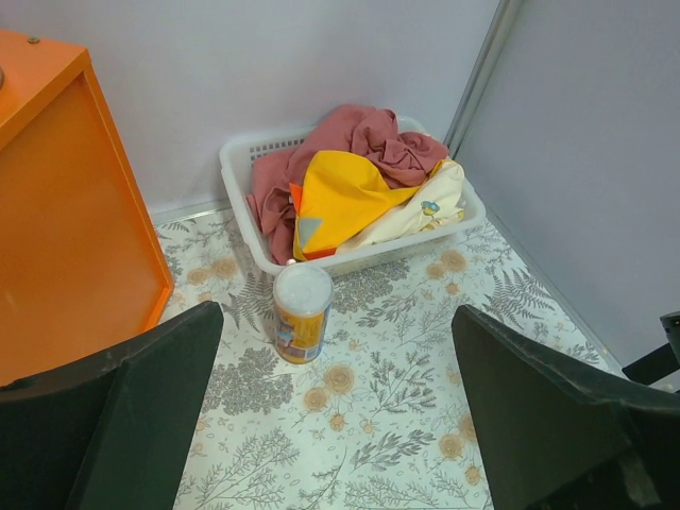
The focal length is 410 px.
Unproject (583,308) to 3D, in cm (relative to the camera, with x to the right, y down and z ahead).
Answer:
(40.7, 8.0, 69.1)

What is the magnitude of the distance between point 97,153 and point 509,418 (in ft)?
1.274

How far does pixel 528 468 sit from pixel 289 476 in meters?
0.441

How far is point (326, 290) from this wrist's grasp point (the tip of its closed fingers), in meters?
0.303

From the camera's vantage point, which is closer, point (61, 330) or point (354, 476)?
point (61, 330)

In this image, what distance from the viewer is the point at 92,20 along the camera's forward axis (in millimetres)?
437

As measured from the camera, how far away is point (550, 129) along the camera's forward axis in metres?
0.652

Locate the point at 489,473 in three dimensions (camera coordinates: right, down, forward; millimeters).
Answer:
(40, 58, 112)

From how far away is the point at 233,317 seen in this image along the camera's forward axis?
0.573m

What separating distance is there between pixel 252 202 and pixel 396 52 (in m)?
0.323

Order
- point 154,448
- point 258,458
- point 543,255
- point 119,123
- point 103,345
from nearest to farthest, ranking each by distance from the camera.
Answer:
point 154,448
point 103,345
point 258,458
point 119,123
point 543,255

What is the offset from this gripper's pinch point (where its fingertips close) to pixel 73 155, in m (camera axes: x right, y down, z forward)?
(-0.212, -0.103, 0.180)

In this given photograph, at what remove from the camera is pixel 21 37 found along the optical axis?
0.312 metres

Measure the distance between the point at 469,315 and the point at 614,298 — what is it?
0.632m

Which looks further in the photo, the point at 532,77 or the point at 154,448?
the point at 532,77

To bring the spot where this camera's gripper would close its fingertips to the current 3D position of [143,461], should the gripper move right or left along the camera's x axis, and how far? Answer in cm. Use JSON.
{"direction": "left", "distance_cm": 4.2}

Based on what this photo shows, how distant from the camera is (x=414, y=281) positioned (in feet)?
2.122

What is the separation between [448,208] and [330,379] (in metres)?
0.289

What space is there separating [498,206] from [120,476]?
807mm

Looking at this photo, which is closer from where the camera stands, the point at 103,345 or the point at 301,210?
the point at 103,345

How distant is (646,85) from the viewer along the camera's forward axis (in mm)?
515

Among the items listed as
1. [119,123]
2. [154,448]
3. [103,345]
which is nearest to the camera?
[154,448]

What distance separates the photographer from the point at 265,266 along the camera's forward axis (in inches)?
19.84

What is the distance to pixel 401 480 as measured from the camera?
479 millimetres

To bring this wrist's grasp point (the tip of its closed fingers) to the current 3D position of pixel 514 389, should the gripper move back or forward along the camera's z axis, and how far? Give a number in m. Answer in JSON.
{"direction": "back", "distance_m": 0.055}

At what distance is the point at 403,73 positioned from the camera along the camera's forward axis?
675 mm

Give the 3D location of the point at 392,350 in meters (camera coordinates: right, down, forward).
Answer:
(0.070, 0.123, 0.574)
